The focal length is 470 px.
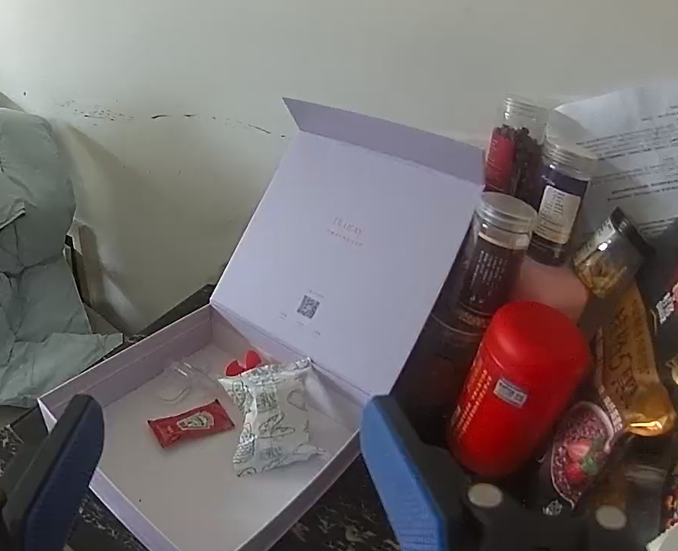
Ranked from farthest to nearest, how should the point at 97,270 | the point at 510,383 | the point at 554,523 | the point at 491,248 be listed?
the point at 97,270, the point at 491,248, the point at 510,383, the point at 554,523

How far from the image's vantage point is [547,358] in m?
0.36

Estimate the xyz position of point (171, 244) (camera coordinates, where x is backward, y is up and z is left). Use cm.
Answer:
(-81.7, 5.8, 30.4)

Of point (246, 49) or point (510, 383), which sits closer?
point (510, 383)

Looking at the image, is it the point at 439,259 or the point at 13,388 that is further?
the point at 13,388

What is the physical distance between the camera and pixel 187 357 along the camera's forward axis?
0.50 meters

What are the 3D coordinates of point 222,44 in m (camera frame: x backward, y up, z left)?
(-0.609, 0.338, 0.156)

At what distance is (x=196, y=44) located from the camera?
2.042ft

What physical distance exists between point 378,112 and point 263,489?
447mm

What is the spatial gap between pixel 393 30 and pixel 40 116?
789mm

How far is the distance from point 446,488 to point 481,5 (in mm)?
522

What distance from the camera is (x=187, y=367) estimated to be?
48.4 cm

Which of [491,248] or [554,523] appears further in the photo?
[491,248]

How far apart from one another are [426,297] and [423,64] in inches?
11.07

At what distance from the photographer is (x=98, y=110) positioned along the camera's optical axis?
756mm

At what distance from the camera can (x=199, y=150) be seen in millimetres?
707

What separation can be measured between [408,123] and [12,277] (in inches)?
31.57

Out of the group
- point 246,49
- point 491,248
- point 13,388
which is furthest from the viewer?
point 13,388

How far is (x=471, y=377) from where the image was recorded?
1.381 feet

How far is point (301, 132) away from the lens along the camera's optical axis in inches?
20.69

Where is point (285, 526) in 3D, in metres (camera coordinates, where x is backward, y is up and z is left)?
(-0.339, -0.202, 0.035)

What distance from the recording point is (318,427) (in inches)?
17.78

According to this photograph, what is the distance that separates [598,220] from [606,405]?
0.21 m
